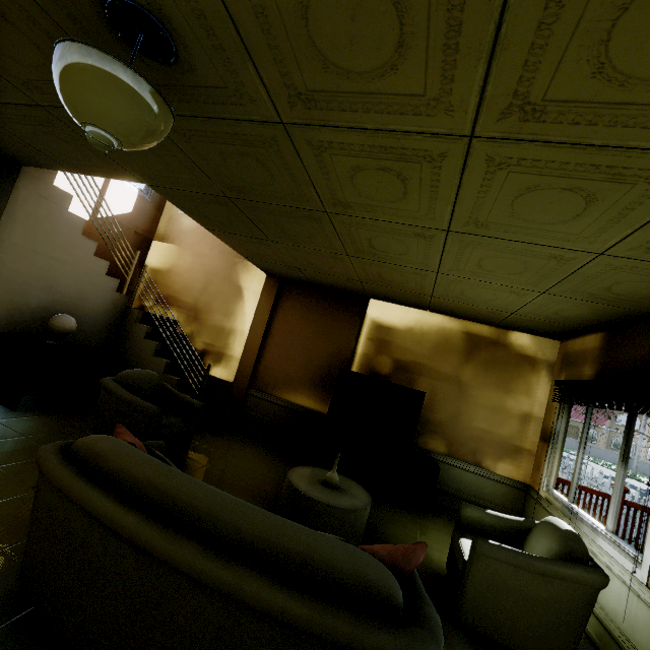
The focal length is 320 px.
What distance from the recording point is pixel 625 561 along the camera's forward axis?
254 centimetres

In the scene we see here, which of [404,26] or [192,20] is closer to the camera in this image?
[404,26]

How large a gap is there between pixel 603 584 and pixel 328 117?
3347 millimetres

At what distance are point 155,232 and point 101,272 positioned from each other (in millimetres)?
2307

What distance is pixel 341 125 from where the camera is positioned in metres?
1.71

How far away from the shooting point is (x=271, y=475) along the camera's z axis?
410 centimetres

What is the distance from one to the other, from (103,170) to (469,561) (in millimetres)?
4738

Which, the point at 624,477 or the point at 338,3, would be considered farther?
the point at 624,477

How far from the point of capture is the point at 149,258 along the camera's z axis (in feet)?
22.9

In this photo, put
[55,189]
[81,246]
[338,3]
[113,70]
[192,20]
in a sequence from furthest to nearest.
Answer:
[81,246] > [55,189] > [192,20] > [113,70] > [338,3]

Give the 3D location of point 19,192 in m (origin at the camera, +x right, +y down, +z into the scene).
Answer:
(-3.67, -1.59, 3.91)

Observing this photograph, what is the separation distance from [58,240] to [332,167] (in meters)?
4.35

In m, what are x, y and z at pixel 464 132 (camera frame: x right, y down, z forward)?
(0.66, -0.90, 1.52)

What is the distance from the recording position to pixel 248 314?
615cm

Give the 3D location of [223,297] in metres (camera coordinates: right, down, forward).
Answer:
(-1.97, -0.55, 6.35)

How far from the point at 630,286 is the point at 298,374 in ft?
14.5

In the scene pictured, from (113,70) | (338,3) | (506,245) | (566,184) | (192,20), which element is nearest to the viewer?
(338,3)

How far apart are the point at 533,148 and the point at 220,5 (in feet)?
4.76

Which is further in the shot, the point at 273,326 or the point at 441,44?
the point at 273,326

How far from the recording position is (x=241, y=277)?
6.33m

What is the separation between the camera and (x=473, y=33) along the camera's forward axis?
1101 millimetres

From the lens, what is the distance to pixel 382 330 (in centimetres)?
547

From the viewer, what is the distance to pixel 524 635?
2.20 metres
